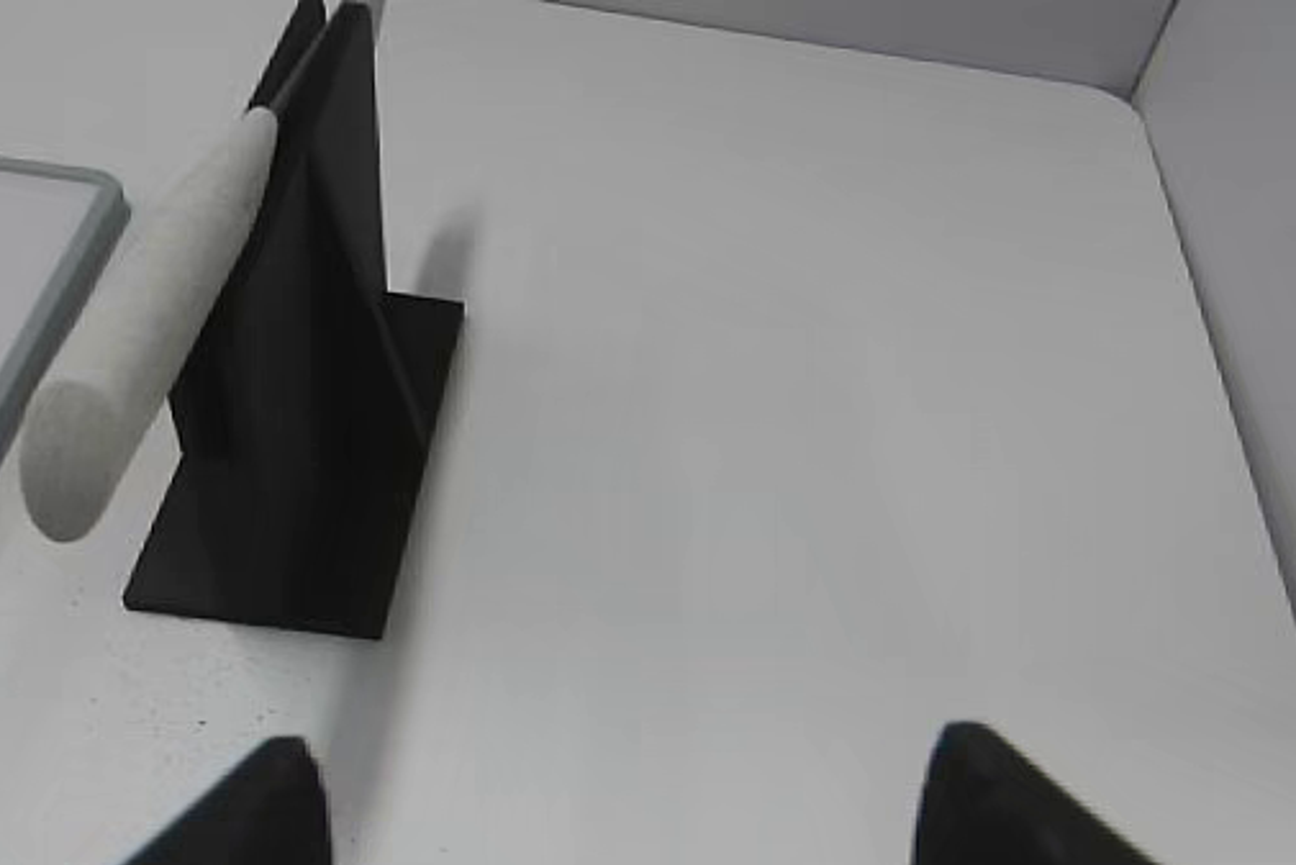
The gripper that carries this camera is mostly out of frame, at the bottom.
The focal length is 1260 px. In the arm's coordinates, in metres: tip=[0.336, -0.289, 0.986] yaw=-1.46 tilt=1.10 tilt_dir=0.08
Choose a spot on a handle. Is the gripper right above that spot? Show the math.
Handle: at (142, 334)
Going straight down, the gripper lands: below the picture
Gap right in the picture ≈ -0.092 m
Gap up in the picture ≈ 0.146 m
Picture right, in the arm's axes = (cos(yaw), sin(yaw)) = (cos(-1.46), sin(-1.46)) = (0.111, -0.994)
Picture up, in the arm's axes = (-sin(yaw), cos(yaw)) = (0.994, 0.111)
Move = gap right × picture right + gap up × picture up = -0.092 × (0.111, -0.994) + 0.146 × (0.994, 0.111) = (0.135, 0.108) m
New position = tip + move = (0.336, -0.289) + (0.135, 0.108) = (0.471, -0.181) m
Distance to move = √(0.135² + 0.108²) = 0.173 m
Lined up (within 0.02 m)? 0.173 ≥ 0.02, so no
